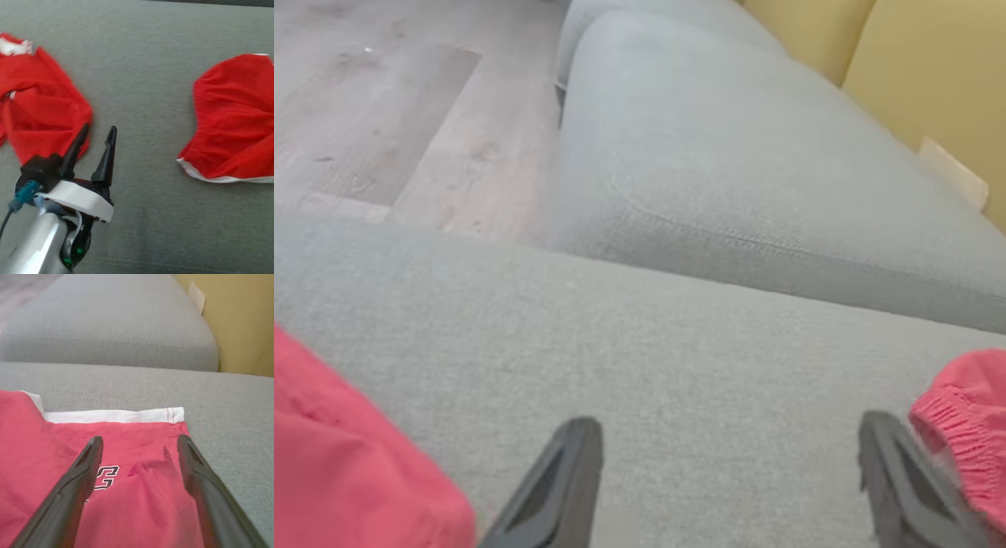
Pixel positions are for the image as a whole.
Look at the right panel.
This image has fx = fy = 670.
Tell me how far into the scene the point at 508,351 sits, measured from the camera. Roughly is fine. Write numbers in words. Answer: thirty centimetres
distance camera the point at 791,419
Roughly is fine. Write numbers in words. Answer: thirty centimetres
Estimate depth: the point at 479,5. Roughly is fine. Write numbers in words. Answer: three hundred two centimetres
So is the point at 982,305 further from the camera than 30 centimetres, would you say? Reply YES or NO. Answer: YES
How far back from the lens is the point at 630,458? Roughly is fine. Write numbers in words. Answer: twenty-five centimetres
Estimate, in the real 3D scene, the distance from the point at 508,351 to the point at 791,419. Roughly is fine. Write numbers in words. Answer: thirteen centimetres
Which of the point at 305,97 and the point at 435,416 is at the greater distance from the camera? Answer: the point at 305,97
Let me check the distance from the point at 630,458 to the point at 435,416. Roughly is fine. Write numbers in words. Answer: seven centimetres
